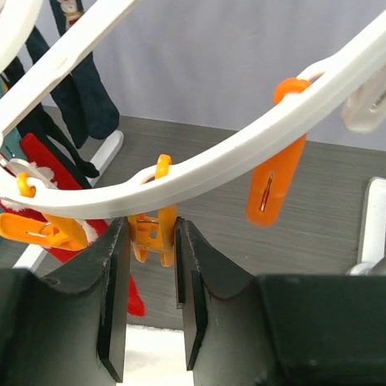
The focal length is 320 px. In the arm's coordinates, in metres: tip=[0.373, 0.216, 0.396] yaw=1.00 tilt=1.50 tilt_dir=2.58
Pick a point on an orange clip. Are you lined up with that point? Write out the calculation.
Orange clip: at (154, 230)
Going straight down, the gripper lands at: (156, 227)
Offset right in the picture: about 0.001 m
Offset up in the picture: about -0.005 m
Picture right, in the arm's axes = (cos(yaw), sin(yaw)) = (cos(1.00), sin(1.00)) = (0.540, 0.841)
Picture up, in the arm's axes = (-sin(yaw), cos(yaw)) = (-0.841, 0.540)
Move = offset right * picture right + offset up * picture up = 0.001 * (0.540, 0.841) + (-0.005) * (-0.841, 0.540) = (0.005, -0.002) m
Target = tip + move = (0.373, 0.216) + (0.005, -0.002) = (0.378, 0.214) m
Distance to move = sqrt(0.005^2 + (-0.002)^2) = 0.005 m
Lined up (within 0.02 m)? 0.005 < 0.02, so yes
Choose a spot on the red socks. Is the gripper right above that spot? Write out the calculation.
Red socks: at (38, 160)
Going straight down, the gripper lands at: (156, 227)
Offset right in the picture: about -0.100 m
Offset up in the picture: about 0.091 m
Picture right, in the arm's axes = (cos(yaw), sin(yaw)) = (cos(1.00), sin(1.00)) = (0.540, 0.841)
Picture up, in the arm's axes = (-sin(yaw), cos(yaw)) = (-0.841, 0.540)
Move = offset right * picture right + offset up * picture up = -0.100 * (0.540, 0.841) + 0.091 * (-0.841, 0.540) = (-0.131, -0.035) m
Target = tip + move = (0.373, 0.216) + (-0.131, -0.035) = (0.242, 0.181) m
Distance to move = sqrt((-0.131)^2 + (-0.035)^2) = 0.136 m
Lined up (within 0.02 m)? 0.136 >= 0.02, so no
